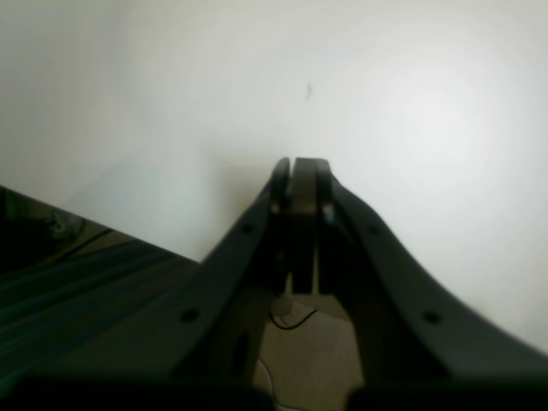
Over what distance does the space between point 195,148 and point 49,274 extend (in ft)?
0.703

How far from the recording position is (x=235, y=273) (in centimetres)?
7.0

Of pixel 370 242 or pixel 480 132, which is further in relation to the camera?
pixel 480 132

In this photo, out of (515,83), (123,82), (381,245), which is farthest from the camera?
(123,82)

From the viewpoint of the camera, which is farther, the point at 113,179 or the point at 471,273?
the point at 113,179

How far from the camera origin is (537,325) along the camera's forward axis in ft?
0.404

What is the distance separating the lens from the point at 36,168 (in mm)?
200

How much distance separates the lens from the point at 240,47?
14.9 centimetres

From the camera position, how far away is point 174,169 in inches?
6.72

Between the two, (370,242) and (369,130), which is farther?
(369,130)

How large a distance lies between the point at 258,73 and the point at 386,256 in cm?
11.2

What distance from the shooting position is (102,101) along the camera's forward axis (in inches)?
7.01

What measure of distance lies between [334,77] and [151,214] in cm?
11.9

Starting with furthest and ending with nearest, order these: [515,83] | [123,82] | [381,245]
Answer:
[123,82]
[515,83]
[381,245]

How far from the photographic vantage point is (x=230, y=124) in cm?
15.7

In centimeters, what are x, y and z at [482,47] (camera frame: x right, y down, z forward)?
(8.5, -6.4, 11.8)

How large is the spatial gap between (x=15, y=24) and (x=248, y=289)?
214mm

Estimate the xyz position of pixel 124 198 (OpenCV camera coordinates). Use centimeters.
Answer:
(-8.2, -0.4, 18.3)

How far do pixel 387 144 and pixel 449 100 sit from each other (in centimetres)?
3.1

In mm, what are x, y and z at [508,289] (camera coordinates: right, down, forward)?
(103, 37, 126)

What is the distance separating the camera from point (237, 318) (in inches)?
2.66

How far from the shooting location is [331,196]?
0.305 ft
